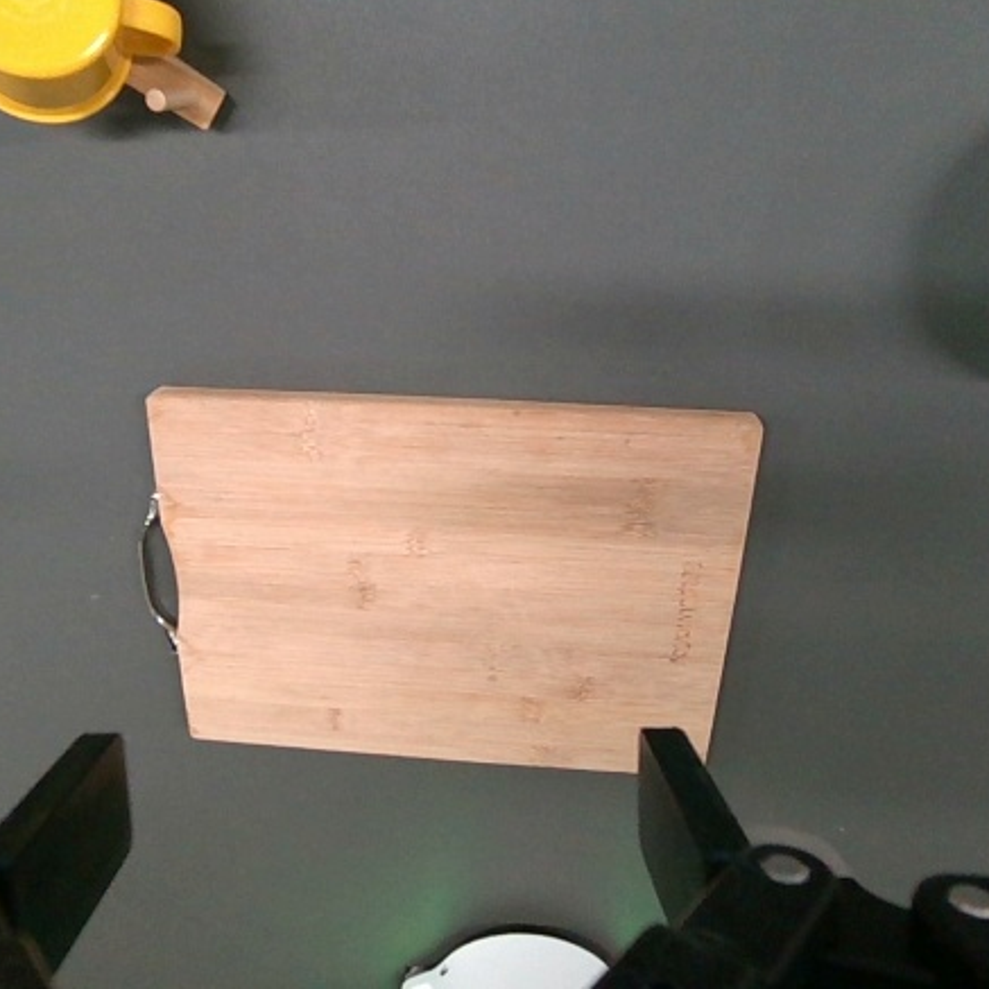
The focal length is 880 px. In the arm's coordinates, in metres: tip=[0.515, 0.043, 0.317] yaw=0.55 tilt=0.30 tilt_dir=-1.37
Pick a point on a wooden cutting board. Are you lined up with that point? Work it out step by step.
Wooden cutting board: at (431, 580)
Going straight down, the gripper lands at: (484, 351)
Error right in the image: about -0.031 m
Error up in the image: about -0.132 m
Image right, in the arm's axes = (cos(yaw), sin(yaw)) = (cos(0.55), sin(0.55)) = (0.853, 0.523)
Image up, in the arm's axes = (-sin(yaw), cos(yaw)) = (-0.523, 0.853)
Move = error right * image right + error up * image up = -0.031 * (0.853, 0.523) + (-0.132) * (-0.523, 0.853) = (0.043, -0.129) m
New position = tip + move = (0.515, 0.043) + (0.043, -0.129) = (0.558, -0.086) m
Distance to move = sqrt(0.043^2 + (-0.129)^2) = 0.136 m
Lined up (within 0.02 m)? 0.136 >= 0.02, so no
